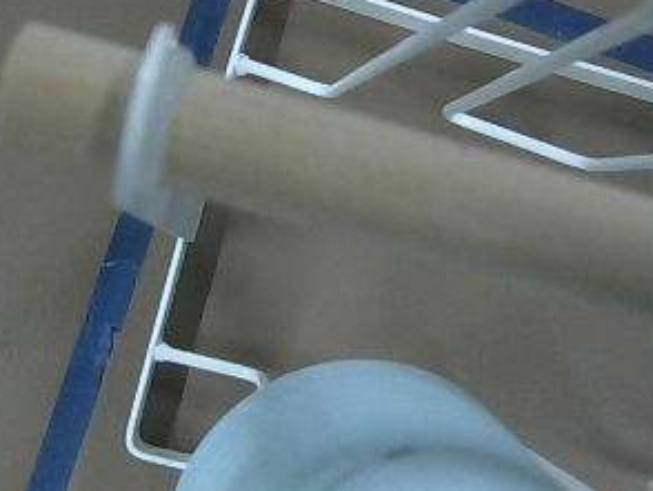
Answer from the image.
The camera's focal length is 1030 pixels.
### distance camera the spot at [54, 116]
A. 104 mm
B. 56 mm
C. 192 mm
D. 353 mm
A

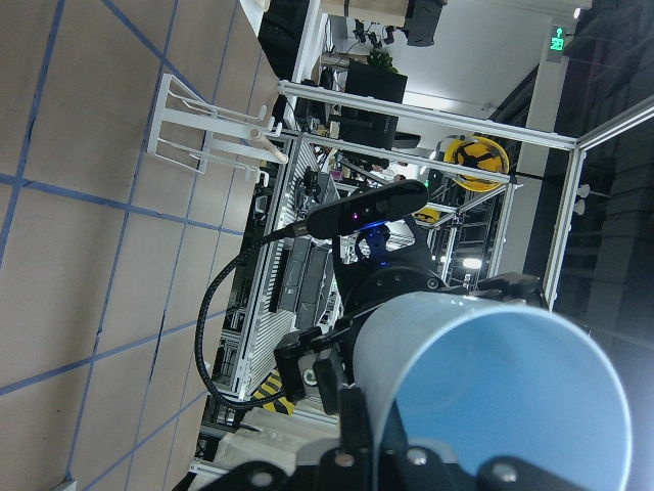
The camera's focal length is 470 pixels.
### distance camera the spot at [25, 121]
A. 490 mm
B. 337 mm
A

